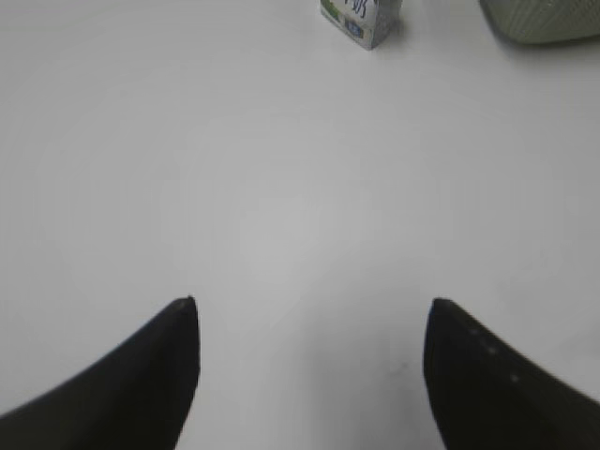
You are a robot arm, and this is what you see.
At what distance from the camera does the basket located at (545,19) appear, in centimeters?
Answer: Roughly 37 centimeters
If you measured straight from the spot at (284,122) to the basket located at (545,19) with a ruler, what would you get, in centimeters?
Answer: Roughly 22 centimeters
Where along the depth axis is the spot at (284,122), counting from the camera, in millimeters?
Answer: Roughly 406 millimeters
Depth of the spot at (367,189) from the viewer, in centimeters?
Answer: Roughly 39 centimeters
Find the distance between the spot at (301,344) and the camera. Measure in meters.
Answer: Roughly 0.36 meters
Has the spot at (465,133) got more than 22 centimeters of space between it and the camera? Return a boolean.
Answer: True
